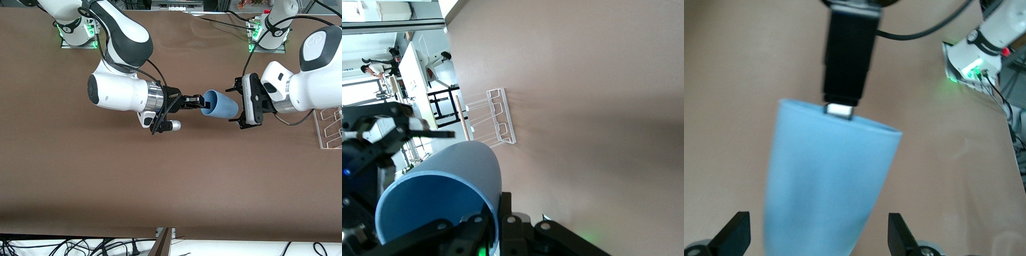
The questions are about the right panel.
range to the cup seen at (821, 180) from gripper tips ... 0.029 metres
